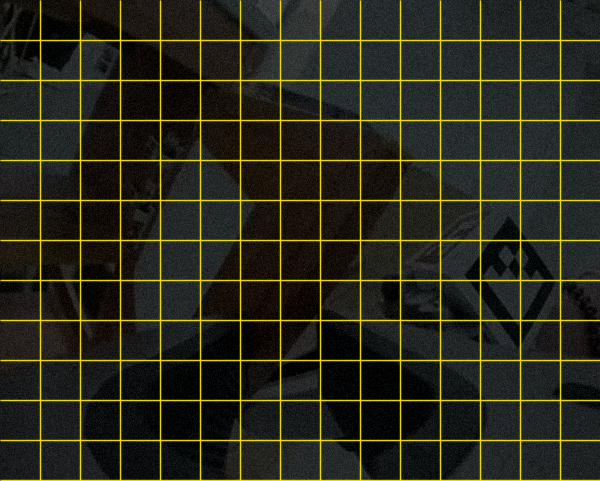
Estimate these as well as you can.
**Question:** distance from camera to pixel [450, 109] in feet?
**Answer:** about 6.2 ft

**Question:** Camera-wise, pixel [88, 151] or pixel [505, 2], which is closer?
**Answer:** pixel [88, 151]

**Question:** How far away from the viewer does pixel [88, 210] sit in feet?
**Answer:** about 1.2 ft

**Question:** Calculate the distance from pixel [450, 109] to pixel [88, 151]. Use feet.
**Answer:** about 7.7 ft

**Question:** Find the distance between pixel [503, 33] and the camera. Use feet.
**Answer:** about 5.2 ft

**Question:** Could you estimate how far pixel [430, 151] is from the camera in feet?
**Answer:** about 6.6 ft

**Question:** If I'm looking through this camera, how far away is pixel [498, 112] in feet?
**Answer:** about 5.7 ft

